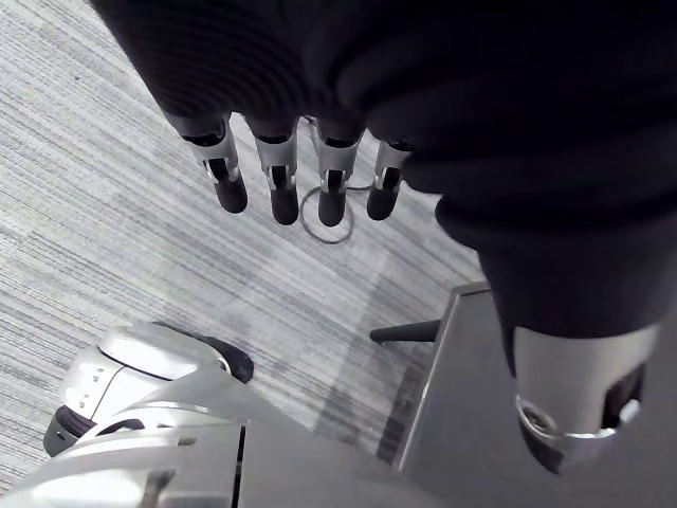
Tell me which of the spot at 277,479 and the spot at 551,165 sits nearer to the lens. the spot at 551,165
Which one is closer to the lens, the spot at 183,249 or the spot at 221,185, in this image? the spot at 221,185
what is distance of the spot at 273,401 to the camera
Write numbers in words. sixty-one centimetres
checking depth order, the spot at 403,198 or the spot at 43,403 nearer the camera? the spot at 43,403
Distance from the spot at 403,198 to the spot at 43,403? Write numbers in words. seventy-eight centimetres
